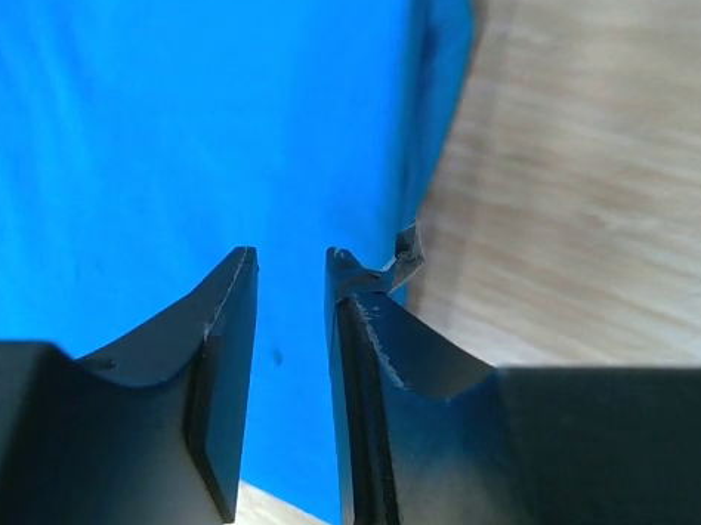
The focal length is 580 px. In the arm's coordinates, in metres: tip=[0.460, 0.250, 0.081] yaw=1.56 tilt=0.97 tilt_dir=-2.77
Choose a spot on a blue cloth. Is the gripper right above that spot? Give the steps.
Blue cloth: at (184, 82)
Going straight down, the gripper lands at: (377, 243)
Offset right in the image ≈ -0.069 m
Offset up in the image ≈ 0.059 m
Image right, in the arm's axes = (cos(yaw), sin(yaw)) = (cos(1.56), sin(1.56)) = (0.011, 1.000)
Image up, in the arm's axes = (-sin(yaw), cos(yaw)) = (-1.000, 0.011)
Move = offset right × image right + offset up × image up = -0.069 × (0.011, 1.000) + 0.059 × (-1.000, 0.011) = (-0.060, -0.068) m
Goal = tip + move = (0.460, 0.250) + (-0.060, -0.068) = (0.400, 0.182) m
Distance to move = √((-0.060)² + (-0.068)²) = 0.091 m
Lined up (within 0.02 m)? 0.091 ≥ 0.02, so no
